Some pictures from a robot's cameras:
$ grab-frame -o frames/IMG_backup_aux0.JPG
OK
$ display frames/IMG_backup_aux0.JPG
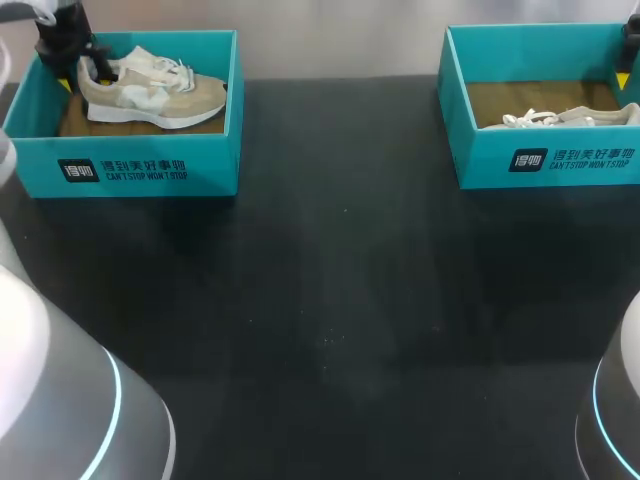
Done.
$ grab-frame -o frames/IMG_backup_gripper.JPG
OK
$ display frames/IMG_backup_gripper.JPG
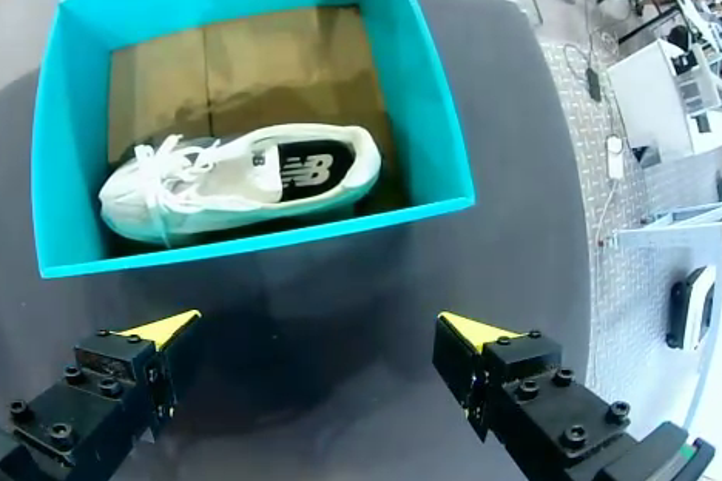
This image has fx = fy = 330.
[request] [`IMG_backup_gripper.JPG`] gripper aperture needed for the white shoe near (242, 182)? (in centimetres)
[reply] 7.6 cm wide.
